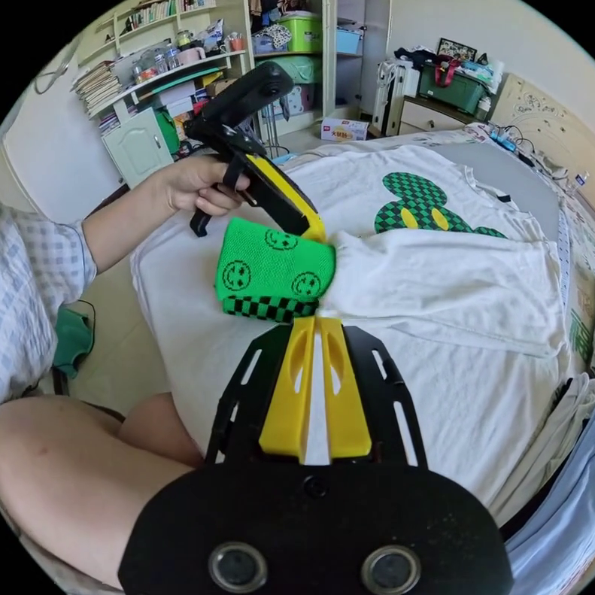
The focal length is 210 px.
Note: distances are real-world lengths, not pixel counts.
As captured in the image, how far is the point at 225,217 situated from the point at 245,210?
0.039 meters

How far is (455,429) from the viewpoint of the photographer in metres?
0.155

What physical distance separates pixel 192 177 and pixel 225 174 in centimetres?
5.6

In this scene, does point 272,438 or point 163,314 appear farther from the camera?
point 163,314

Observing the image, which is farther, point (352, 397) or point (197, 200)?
point (197, 200)

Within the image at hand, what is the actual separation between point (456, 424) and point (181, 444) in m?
0.298

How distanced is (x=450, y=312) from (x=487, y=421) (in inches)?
5.64

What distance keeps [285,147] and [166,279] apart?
2010 millimetres

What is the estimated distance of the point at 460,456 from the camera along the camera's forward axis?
0.450 ft

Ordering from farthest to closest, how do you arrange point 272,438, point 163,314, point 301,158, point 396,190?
point 301,158 > point 396,190 > point 163,314 > point 272,438

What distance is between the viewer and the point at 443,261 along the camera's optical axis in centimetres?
26.3

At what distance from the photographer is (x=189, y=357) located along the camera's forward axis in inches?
9.18

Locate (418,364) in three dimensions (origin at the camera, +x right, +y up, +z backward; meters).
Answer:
(0.132, -0.071, -0.200)

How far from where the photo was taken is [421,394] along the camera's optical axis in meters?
0.182

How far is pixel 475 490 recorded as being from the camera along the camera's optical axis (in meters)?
0.111

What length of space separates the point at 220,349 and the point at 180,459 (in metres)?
0.132

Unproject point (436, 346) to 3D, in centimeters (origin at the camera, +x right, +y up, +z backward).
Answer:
(16.1, -5.3, -20.7)

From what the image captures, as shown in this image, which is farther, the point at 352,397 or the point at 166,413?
the point at 166,413

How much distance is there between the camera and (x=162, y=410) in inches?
7.79

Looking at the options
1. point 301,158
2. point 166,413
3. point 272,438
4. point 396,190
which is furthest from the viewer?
point 301,158

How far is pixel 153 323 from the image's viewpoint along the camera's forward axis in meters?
0.267

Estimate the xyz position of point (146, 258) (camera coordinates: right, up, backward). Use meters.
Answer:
(-0.277, 0.079, -0.340)

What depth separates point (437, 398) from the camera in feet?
0.581
